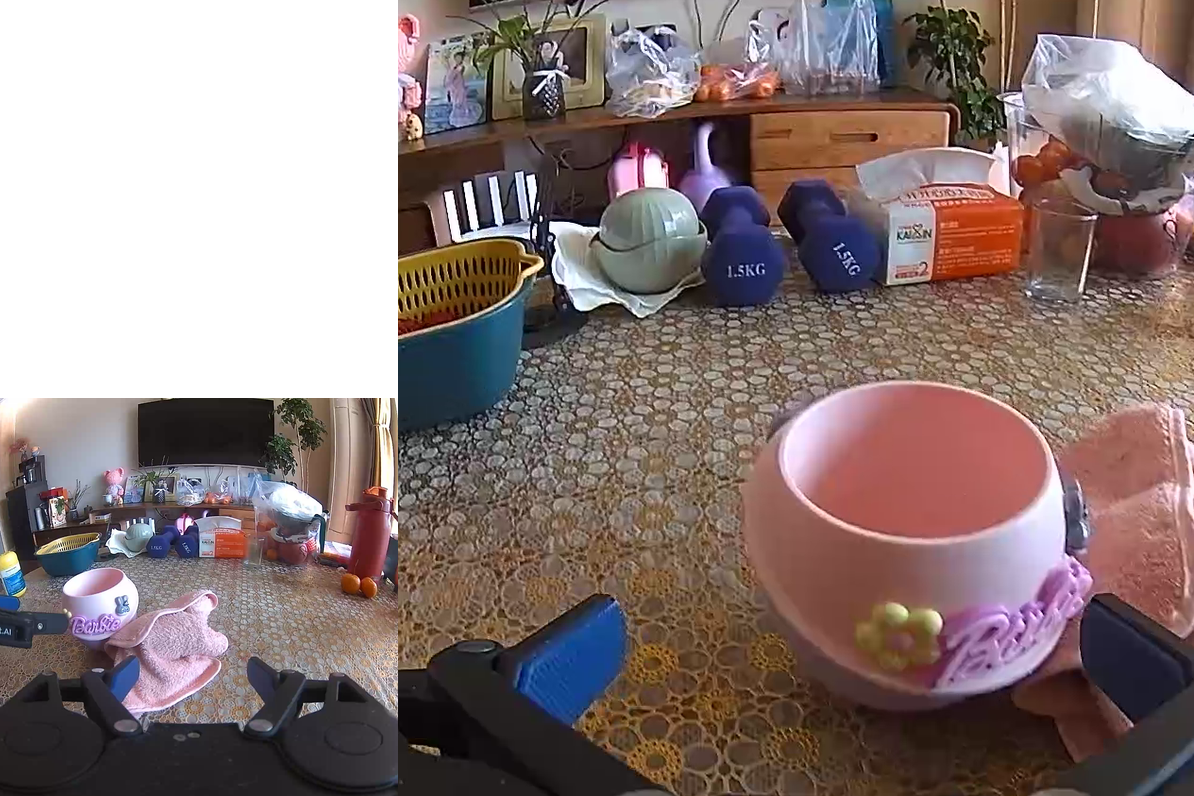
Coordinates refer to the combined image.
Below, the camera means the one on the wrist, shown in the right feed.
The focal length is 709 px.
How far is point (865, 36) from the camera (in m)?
1.587
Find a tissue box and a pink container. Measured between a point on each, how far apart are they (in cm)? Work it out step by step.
Tissue box: pixel (945, 226), depth ≈ 54.6 cm
Pink container: pixel (908, 547), depth ≈ 17.5 cm
Difference across the image ≈ 20.1 cm
Depth difference = 54.6 - 17.5 = 37.1 cm
Distance = sqrt(difference across the image^2 + depth difference^2) = sqrt(20.1^2 + 37.1^2) = 42.2 cm
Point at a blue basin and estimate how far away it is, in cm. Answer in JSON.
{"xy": [418, 359], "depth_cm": 33.6}
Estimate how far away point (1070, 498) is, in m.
0.208
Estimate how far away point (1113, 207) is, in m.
0.580
